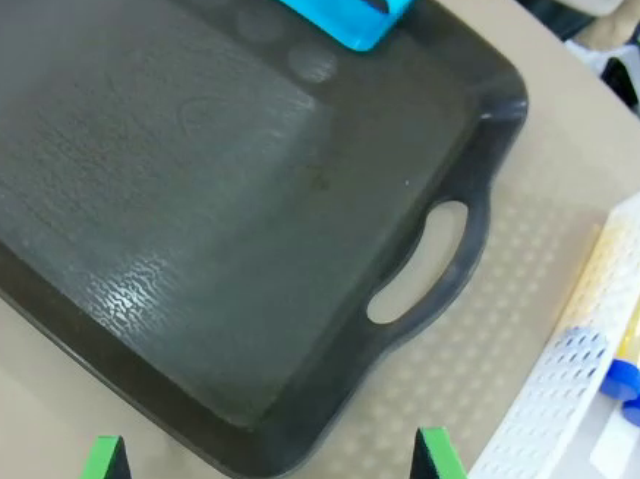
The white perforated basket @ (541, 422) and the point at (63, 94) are 303 mm apart.
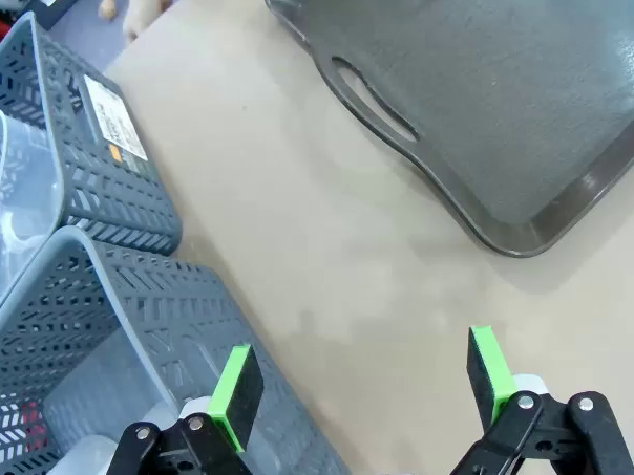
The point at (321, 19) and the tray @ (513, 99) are 160 mm apart.
